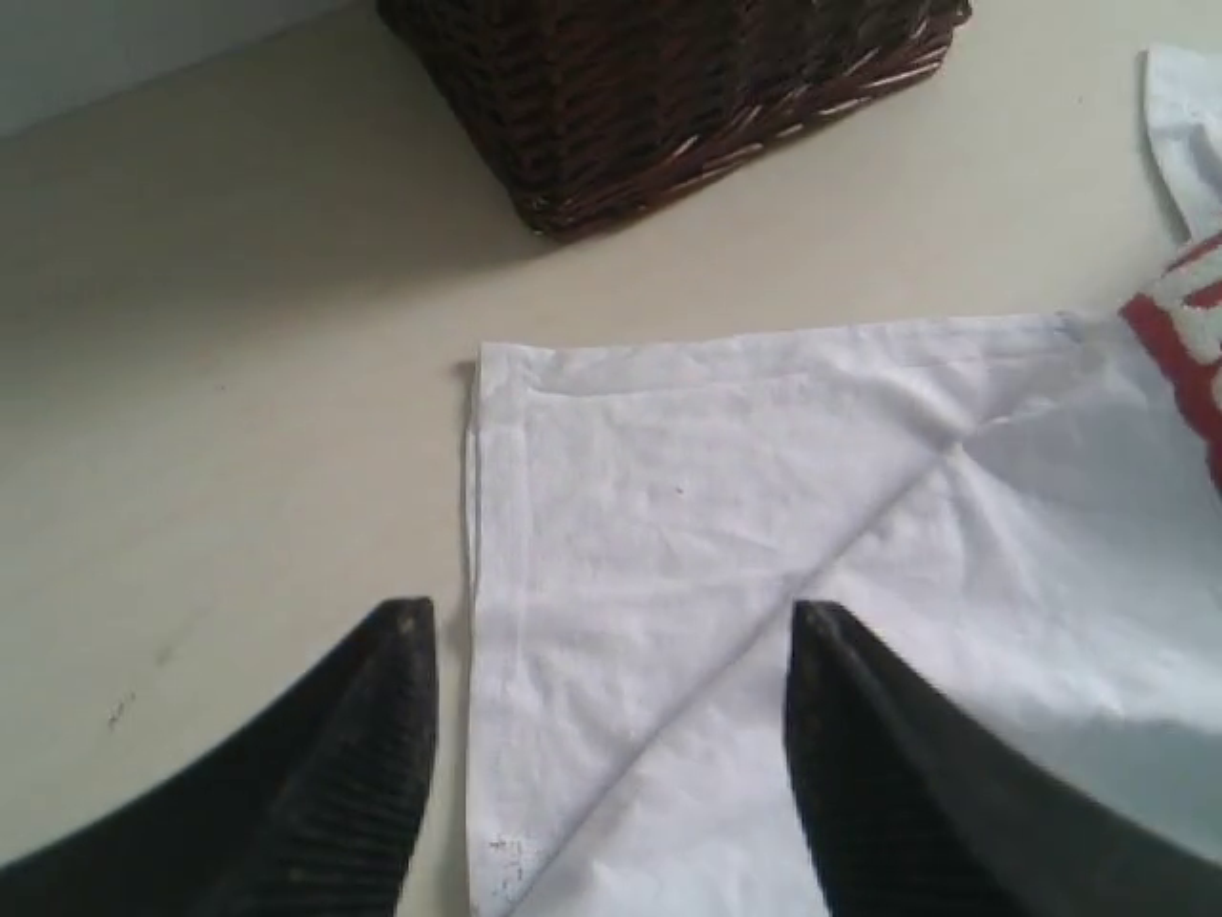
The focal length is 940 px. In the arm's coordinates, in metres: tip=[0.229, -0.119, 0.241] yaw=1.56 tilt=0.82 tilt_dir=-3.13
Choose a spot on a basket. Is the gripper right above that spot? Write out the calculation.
Basket: at (604, 106)
Spot straight below the gripper: (627, 809)
Offset right in the picture ≈ -0.008 m
Offset up in the picture ≈ 0.283 m
Picture right, in the arm's axes = (cos(yaw), sin(yaw)) = (cos(1.56), sin(1.56)) = (0.011, 1.000)
Picture up, in the arm's axes = (-sin(yaw), cos(yaw)) = (-1.000, 0.011)
Move = offset right × picture right + offset up × picture up = -0.008 × (0.011, 1.000) + 0.283 × (-1.000, 0.011) = (-0.283, -0.005) m
Target = tip + move = (0.229, -0.119) + (-0.283, -0.005) = (-0.054, -0.124) m
Distance to move = √((-0.283)² + (-0.005)²) = 0.283 m
Lined up (within 0.02 m)? 0.283 ≥ 0.02, so no
